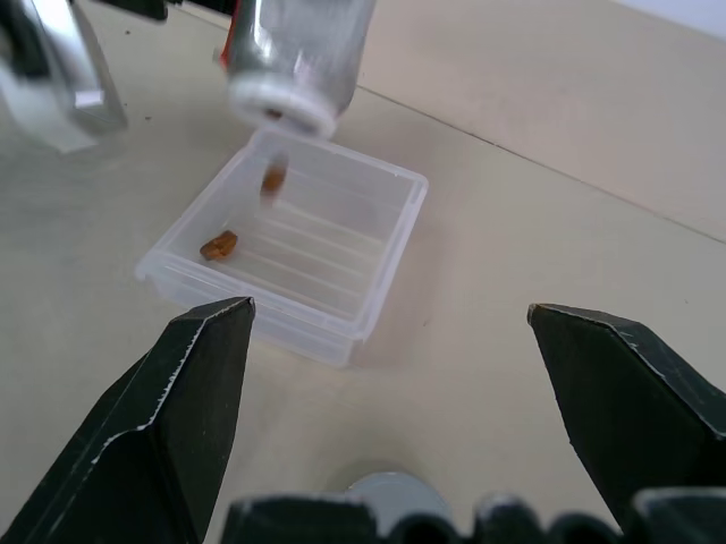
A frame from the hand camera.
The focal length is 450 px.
- Depth estimate for pixel (380, 358), please. (in centimeters) Round it. Answer in JSON.
- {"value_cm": 21}
- Where along the depth axis is pixel (178, 519), counting from the camera in centimeters? Round it. Answer in JSON.
- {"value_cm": 6}
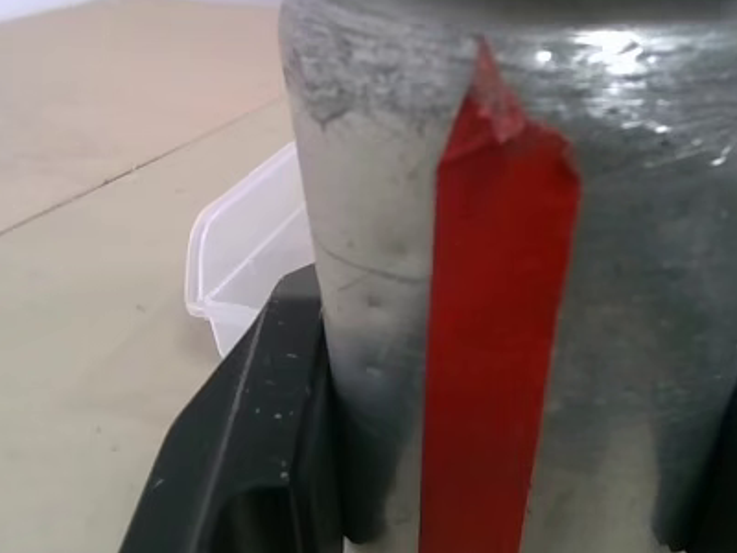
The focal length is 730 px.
- Depth estimate for pixel (354, 500), please. (in centimeters) Round it. Answer in JSON.
- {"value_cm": 8}
- Where along the depth axis is pixel (43, 367), counting from the camera in centimeters? Round it. Answer in JSON.
- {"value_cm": 23}
